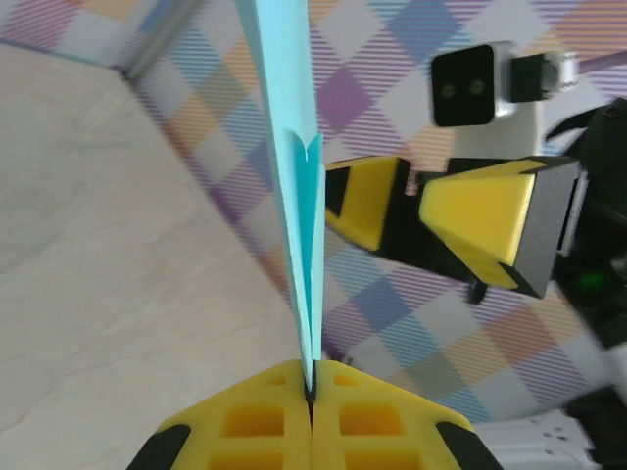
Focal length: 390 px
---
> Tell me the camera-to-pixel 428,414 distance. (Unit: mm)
64
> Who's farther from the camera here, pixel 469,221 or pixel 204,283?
pixel 204,283
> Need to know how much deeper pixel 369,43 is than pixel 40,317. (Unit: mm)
293
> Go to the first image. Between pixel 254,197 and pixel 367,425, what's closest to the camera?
pixel 367,425
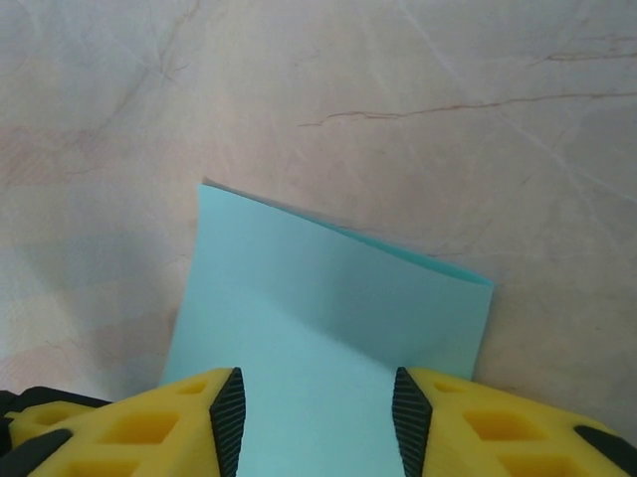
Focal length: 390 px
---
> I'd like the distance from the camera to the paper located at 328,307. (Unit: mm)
103
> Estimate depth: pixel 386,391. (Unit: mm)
96
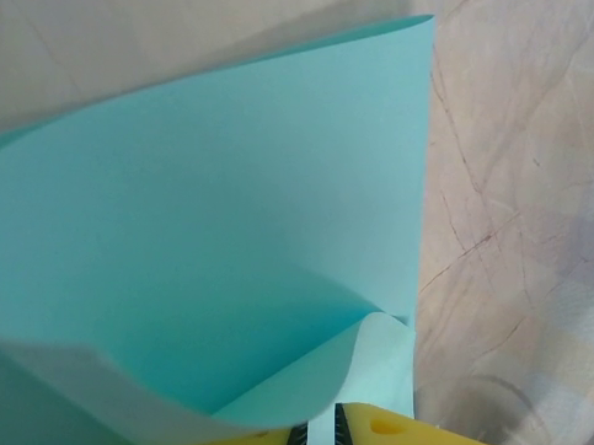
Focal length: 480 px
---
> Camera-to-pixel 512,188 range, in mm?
117
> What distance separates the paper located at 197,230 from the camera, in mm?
63
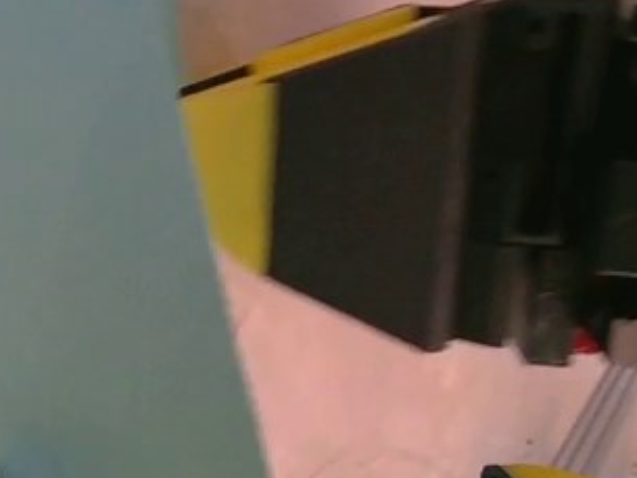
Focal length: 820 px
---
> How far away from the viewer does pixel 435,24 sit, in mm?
133
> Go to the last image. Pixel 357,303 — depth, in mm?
147
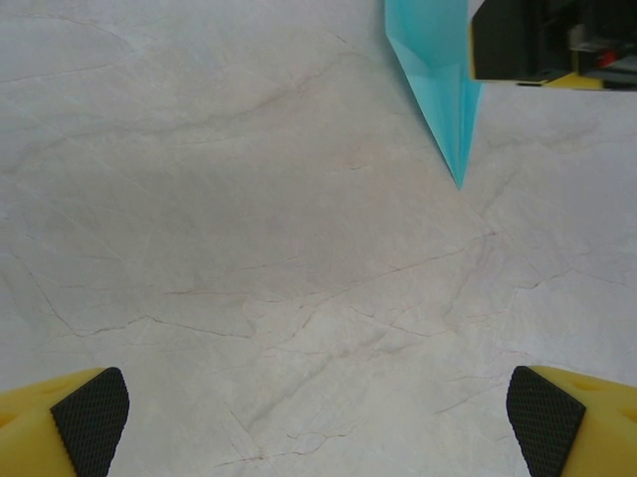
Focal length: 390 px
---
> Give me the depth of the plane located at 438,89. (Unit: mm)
317
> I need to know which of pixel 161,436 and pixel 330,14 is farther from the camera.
pixel 330,14
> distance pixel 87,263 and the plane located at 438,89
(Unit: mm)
284
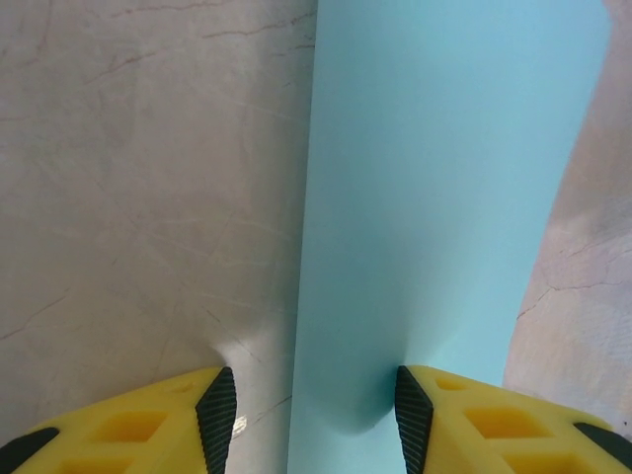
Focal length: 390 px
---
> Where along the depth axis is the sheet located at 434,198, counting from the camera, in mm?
111
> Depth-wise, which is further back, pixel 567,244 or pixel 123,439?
pixel 567,244
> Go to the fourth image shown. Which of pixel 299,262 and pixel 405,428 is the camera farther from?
pixel 405,428
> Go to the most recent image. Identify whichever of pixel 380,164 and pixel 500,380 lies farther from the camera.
pixel 500,380
